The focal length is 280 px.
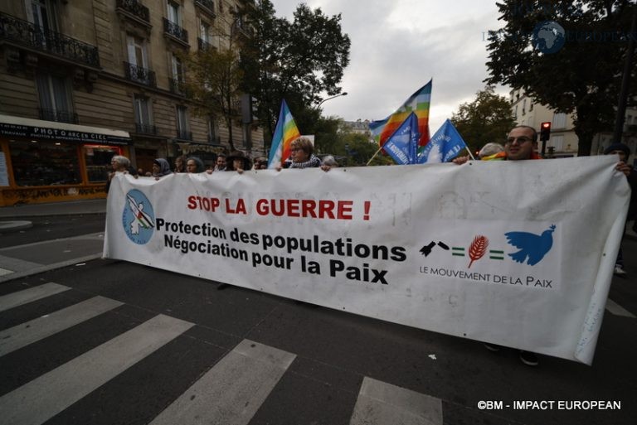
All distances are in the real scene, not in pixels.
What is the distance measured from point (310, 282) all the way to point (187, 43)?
24.7m

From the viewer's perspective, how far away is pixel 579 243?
2.09 m

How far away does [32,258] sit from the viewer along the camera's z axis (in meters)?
5.12

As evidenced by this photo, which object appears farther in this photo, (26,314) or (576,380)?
(26,314)

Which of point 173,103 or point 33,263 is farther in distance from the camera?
point 173,103

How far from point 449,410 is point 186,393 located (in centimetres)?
185

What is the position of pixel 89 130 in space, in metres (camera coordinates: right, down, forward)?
(-12.23, -4.38, 14.84)

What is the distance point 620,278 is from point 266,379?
218 inches

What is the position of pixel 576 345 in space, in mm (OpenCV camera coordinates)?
(1968, 1017, 2119)

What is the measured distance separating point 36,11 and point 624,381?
73.9 feet

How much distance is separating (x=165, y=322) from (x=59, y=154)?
666 inches

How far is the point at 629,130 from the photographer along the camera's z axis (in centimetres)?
3159

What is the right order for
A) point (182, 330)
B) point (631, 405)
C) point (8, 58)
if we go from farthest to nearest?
point (8, 58)
point (182, 330)
point (631, 405)

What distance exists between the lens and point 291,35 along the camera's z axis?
1878 cm

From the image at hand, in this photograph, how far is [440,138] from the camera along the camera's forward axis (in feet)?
18.3

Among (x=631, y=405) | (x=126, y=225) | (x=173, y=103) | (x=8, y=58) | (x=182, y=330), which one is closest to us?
(x=631, y=405)

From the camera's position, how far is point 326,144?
4884 cm

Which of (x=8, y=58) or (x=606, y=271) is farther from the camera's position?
(x=8, y=58)

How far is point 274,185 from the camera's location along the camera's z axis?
3273mm

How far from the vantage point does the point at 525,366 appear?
2326 millimetres

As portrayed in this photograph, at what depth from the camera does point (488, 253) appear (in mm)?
2305

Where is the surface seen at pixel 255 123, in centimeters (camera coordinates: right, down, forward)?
(-542, -759, 2378)

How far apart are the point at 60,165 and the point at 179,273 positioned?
1558 cm
